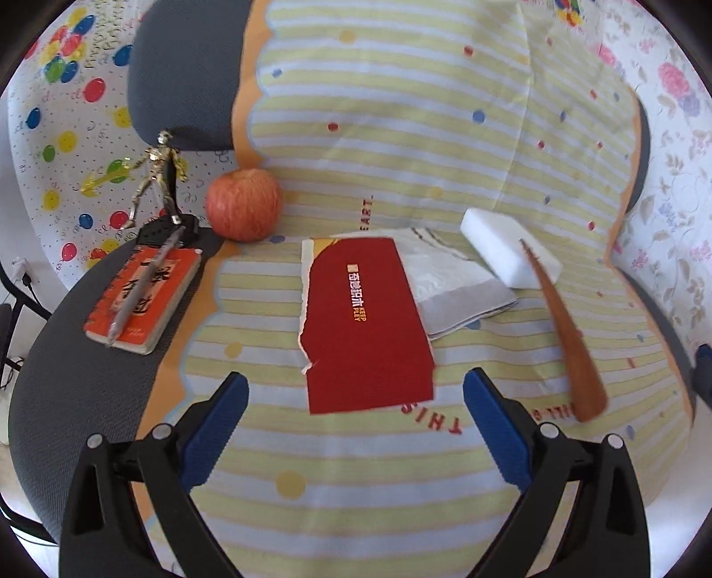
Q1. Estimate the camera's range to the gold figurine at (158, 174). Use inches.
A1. The camera is 8 inches from the gold figurine at (158, 174).

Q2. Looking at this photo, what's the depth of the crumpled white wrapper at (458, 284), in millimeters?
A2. The camera is 201 millimeters from the crumpled white wrapper at (458, 284).

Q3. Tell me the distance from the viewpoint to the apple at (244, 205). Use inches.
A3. The apple at (244, 205) sits about 8 inches away.

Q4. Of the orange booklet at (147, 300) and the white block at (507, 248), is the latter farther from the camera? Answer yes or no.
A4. Yes.

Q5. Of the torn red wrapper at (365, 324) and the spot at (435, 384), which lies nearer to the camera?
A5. The spot at (435, 384).

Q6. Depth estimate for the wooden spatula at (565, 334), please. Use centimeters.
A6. 14 centimeters from the camera.

